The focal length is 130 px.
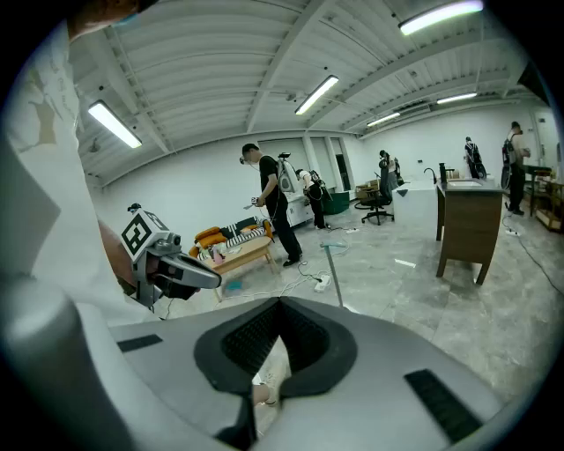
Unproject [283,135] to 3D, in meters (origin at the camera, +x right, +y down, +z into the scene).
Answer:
(0.110, -2.827, 3.461)

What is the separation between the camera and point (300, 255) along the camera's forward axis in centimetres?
200.5

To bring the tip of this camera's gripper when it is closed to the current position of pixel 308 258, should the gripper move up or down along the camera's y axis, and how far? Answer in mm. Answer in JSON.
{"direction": "down", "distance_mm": 346}

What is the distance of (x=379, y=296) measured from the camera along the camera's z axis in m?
0.875

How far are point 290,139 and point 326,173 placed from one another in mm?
1703

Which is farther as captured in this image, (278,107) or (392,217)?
(278,107)

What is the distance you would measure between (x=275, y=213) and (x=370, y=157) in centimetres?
575.0

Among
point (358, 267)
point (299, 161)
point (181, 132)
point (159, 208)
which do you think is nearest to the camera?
point (358, 267)

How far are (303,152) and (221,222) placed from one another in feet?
10.721

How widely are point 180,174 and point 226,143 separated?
136.5 centimetres

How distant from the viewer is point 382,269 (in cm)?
113.8

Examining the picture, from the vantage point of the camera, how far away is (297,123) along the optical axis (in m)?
3.408

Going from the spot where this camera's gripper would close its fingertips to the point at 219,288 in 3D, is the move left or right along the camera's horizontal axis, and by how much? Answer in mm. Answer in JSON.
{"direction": "left", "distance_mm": 844}

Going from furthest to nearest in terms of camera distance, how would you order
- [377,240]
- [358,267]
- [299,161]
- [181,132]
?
1. [299,161]
2. [181,132]
3. [377,240]
4. [358,267]

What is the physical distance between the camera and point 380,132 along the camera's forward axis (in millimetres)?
3804

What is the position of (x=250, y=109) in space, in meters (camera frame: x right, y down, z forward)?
(-0.608, -2.554, 2.216)

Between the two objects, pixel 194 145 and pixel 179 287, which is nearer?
pixel 179 287

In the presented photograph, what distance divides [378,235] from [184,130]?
162.18 inches

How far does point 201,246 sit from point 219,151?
89.23 inches

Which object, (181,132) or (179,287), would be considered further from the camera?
(181,132)

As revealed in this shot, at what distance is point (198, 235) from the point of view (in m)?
2.494

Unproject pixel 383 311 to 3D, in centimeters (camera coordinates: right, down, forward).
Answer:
(76.0, 59.0, 73.9)

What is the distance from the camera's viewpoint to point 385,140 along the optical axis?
3.773 m

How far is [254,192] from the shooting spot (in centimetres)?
325.0

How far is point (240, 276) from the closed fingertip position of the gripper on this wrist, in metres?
2.020

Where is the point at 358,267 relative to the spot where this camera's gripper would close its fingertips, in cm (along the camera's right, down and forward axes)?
(87.4, 35.2, 121.8)

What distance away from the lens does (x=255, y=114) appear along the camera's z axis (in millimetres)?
2158
